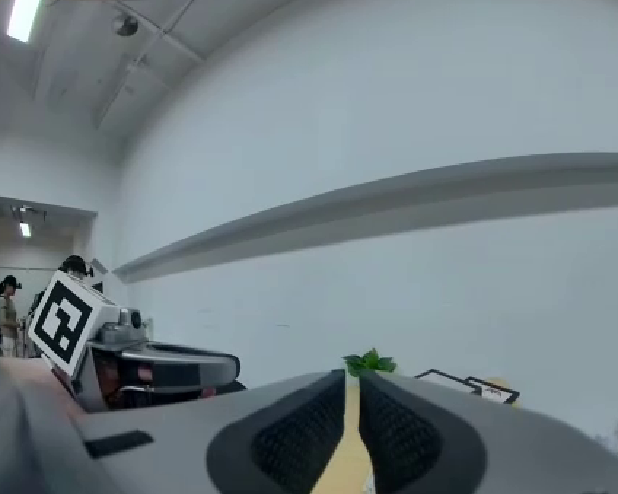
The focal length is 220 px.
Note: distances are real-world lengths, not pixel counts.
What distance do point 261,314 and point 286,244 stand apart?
0.384m

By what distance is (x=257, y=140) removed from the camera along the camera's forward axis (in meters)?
1.036

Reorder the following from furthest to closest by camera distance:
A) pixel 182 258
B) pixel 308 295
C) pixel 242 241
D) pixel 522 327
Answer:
pixel 182 258 → pixel 242 241 → pixel 308 295 → pixel 522 327

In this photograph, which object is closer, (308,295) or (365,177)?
(365,177)

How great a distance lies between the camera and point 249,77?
118.2 centimetres

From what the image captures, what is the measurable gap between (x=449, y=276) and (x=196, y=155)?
5.097 ft

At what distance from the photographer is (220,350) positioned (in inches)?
49.58

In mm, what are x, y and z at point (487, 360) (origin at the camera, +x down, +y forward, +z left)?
(410, 567, -629)

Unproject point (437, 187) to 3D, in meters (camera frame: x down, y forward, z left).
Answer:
(-0.239, 0.739, -0.484)

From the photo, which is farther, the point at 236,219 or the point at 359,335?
the point at 236,219

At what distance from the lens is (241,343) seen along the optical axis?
117.1 centimetres

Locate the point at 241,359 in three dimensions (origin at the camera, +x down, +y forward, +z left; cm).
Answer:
(62.7, 116.4, 40.2)

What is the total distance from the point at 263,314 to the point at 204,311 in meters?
0.517

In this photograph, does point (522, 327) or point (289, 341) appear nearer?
point (522, 327)

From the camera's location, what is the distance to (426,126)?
633 millimetres

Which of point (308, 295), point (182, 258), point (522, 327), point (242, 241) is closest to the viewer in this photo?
point (522, 327)

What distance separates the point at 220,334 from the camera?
1.267 metres

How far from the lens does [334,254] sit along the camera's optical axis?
0.933 meters

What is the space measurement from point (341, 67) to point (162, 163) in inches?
60.02

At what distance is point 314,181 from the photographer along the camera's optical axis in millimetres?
828

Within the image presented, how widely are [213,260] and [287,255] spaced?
0.577 meters

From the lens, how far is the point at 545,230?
51.1 centimetres

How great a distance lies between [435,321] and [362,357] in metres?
0.318
